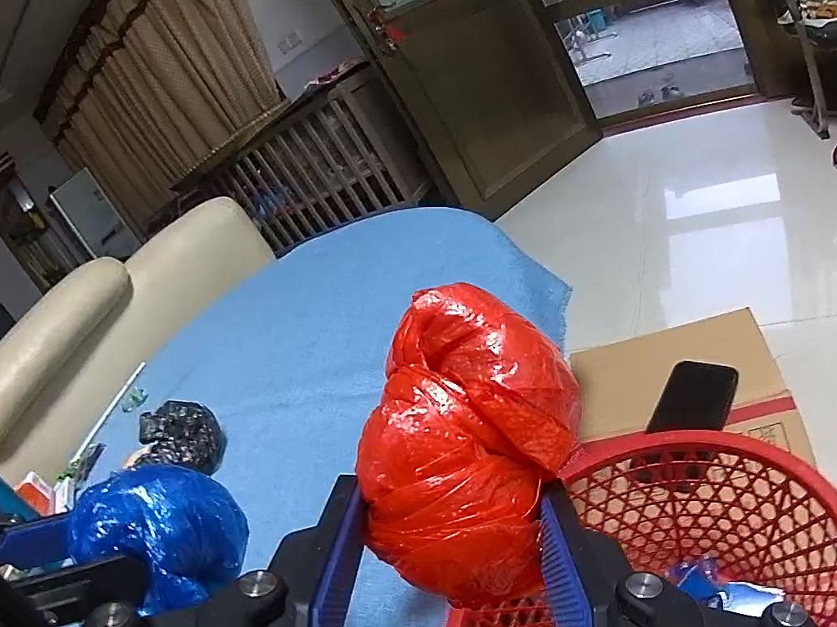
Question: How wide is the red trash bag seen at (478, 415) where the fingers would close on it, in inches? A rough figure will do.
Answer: Around 2 in, I'd say.

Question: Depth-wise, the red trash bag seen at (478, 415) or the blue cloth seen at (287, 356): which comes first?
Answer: It looks like the red trash bag is nearer.

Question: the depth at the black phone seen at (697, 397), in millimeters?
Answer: Around 452 mm.

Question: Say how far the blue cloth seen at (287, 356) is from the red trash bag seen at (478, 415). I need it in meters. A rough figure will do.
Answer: Around 0.48 m.

